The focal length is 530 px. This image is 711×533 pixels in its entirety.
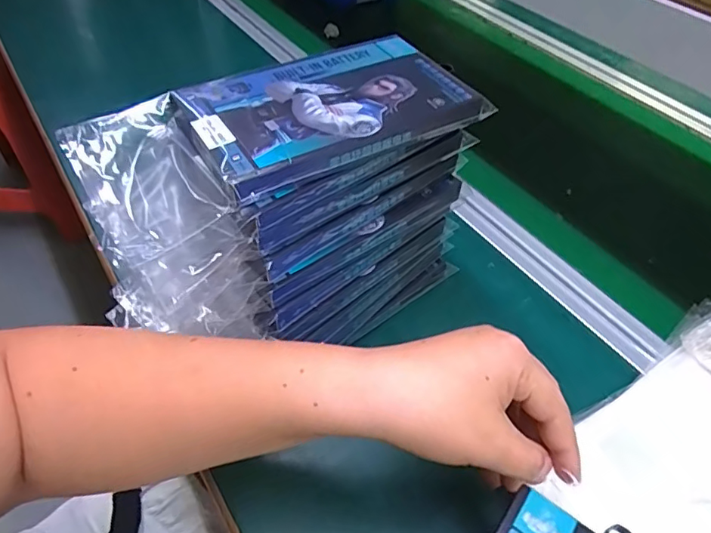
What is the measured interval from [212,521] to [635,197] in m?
0.656

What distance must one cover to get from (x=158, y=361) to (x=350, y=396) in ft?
0.317

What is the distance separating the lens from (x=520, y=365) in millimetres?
251

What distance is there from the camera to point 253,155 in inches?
10.76

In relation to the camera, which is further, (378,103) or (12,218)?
(12,218)

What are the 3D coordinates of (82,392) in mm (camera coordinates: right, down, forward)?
(-129, 60, 249)

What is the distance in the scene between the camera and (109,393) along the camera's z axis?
0.248 meters

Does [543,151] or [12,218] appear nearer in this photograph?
[543,151]

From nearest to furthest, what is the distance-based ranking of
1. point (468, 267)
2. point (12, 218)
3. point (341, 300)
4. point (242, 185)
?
point (242, 185)
point (341, 300)
point (468, 267)
point (12, 218)

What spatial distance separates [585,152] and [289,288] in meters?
0.550

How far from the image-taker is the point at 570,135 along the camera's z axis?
0.696 m

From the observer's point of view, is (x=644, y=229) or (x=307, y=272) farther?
(x=644, y=229)

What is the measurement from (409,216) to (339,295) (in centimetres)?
7.3

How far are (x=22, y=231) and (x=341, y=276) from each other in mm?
1586

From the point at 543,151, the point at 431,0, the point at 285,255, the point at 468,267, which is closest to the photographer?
the point at 285,255

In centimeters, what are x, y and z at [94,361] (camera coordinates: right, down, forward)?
(-12.8, 4.6, 25.6)

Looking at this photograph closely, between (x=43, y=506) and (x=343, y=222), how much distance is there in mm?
358

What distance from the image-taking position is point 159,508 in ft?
1.349

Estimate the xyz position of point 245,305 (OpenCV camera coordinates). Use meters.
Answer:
(-0.064, 0.023, 0.309)

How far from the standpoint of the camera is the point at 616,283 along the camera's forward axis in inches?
30.93

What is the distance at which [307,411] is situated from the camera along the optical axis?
238 millimetres

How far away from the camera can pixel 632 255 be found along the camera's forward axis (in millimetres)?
762

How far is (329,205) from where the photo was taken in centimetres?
30.6
